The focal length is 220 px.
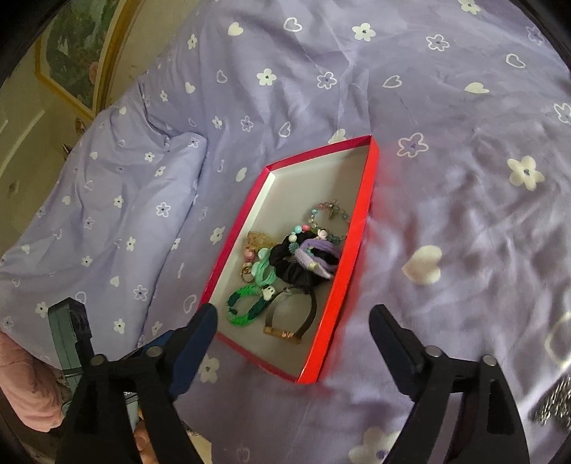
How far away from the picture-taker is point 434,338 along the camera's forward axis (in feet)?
0.365

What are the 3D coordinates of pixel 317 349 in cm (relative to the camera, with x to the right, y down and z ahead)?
(2.5, 9.2, 15.8)

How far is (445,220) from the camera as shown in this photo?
15.6 centimetres

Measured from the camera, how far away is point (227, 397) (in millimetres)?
199

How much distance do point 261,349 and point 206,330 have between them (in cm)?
15.0

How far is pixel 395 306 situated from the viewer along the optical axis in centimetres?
14.6

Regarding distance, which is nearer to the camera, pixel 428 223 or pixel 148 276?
pixel 428 223

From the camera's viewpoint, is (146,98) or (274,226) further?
(146,98)

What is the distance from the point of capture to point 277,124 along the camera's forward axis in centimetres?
45.7

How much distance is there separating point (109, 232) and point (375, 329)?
2.661 feet

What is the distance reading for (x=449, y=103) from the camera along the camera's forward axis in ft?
0.632

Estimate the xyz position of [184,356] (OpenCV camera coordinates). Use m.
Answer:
(-0.040, 0.047, 0.070)

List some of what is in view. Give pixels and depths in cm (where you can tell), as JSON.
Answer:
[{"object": "purple hair tie", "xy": [314, 261]}, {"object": "beaded bracelet", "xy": [328, 214]}, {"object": "box", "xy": [359, 214], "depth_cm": 20.9}]

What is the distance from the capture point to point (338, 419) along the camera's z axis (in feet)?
0.382

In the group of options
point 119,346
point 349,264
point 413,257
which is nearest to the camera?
point 413,257

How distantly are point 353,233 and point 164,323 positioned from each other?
0.424m

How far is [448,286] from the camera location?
12.7cm

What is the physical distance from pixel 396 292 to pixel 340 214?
12.2cm
